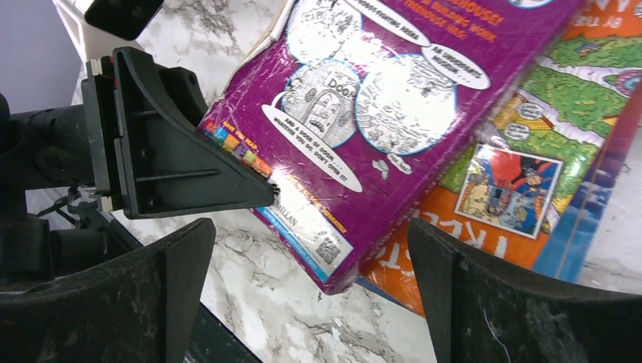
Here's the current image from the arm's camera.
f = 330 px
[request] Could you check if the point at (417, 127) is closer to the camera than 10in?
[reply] Yes.
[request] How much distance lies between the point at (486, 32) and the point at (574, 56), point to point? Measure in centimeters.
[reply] ~4.8cm.
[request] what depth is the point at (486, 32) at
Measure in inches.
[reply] ~5.5in.
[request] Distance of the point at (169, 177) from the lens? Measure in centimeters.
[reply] ~19.8cm.
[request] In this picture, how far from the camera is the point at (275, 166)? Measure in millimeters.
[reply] ~190mm.
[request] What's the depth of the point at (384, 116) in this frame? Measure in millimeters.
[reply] ~155mm.
